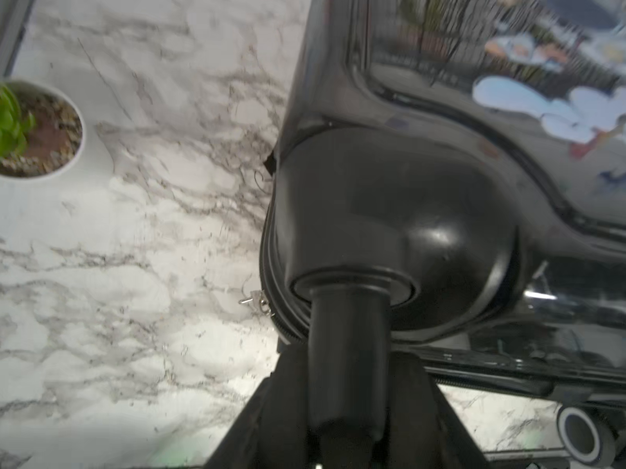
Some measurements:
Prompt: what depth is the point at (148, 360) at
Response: 346 mm

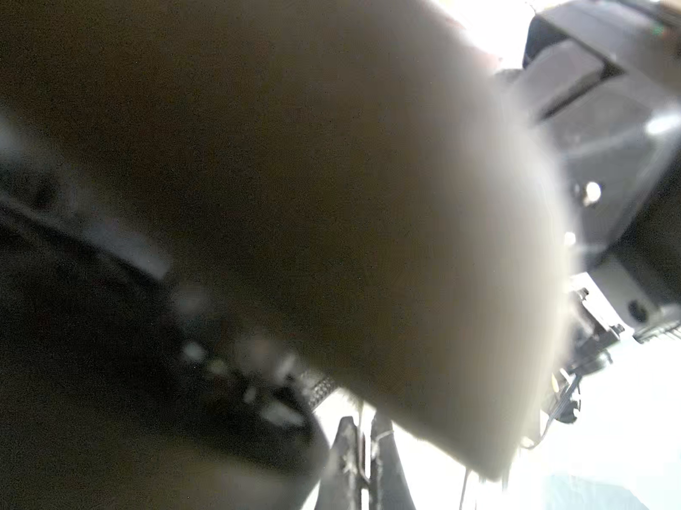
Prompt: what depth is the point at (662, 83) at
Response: 66 mm

